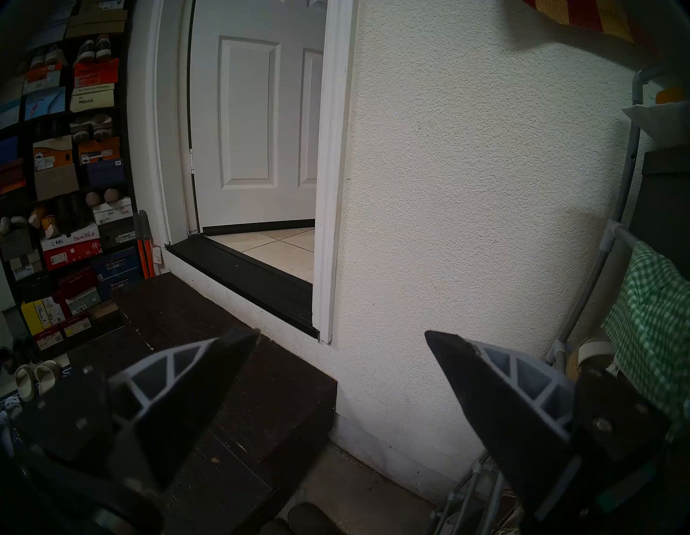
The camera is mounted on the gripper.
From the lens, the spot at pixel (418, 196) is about 41.7 centimeters away.
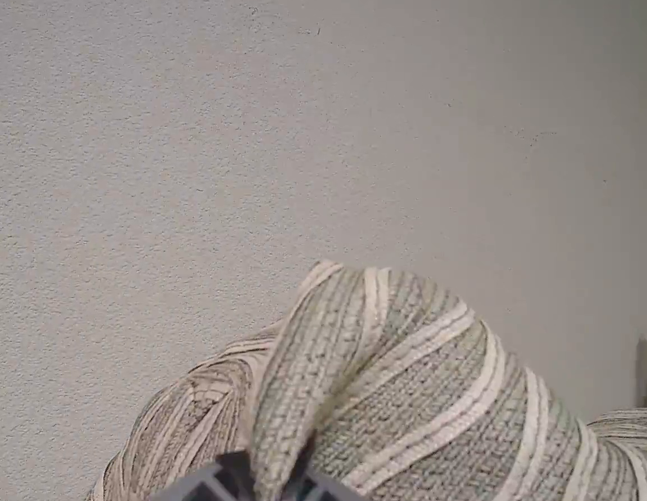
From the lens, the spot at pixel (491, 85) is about 90.4 centimeters away.
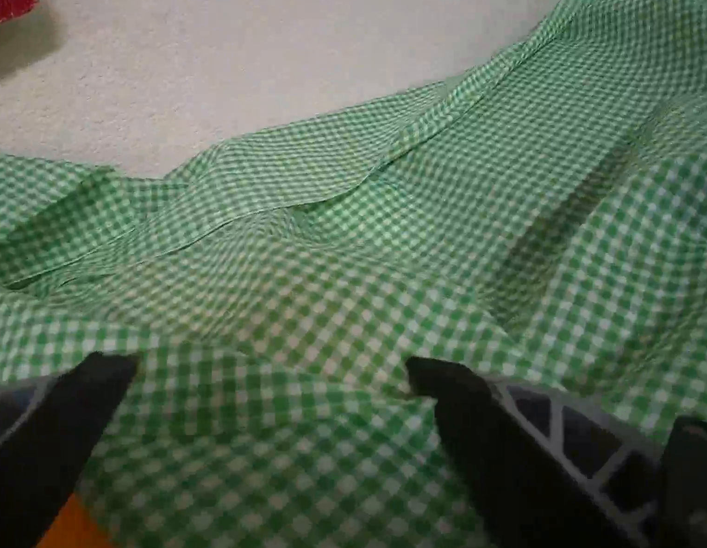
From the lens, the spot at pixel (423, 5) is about 31.9 centimeters away.
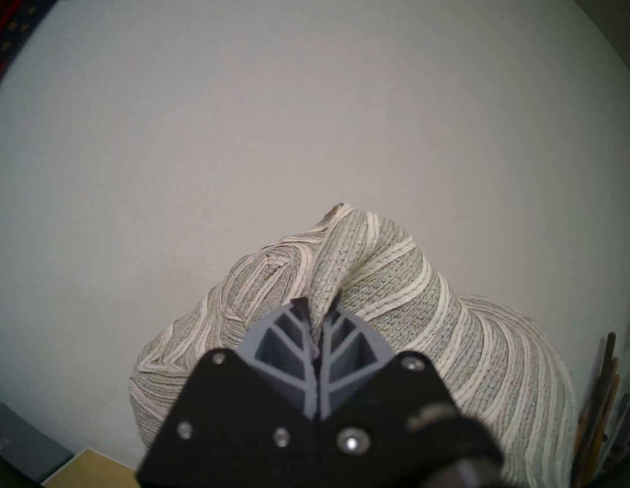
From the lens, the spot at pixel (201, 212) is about 50.6 centimeters away.
